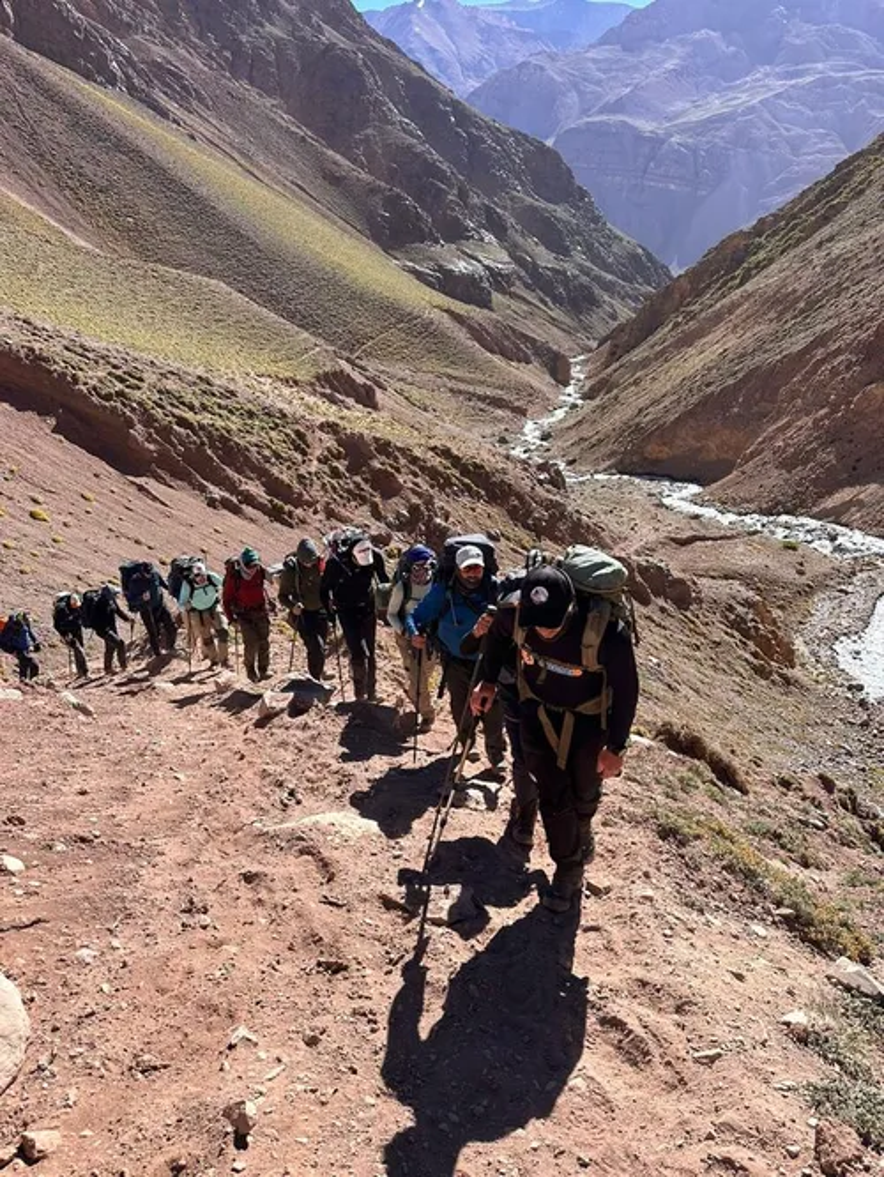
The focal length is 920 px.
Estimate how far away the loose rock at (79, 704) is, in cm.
923.4
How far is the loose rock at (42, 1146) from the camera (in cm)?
360.5
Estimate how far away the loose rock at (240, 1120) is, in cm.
377.0
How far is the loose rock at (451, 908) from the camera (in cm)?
551.6
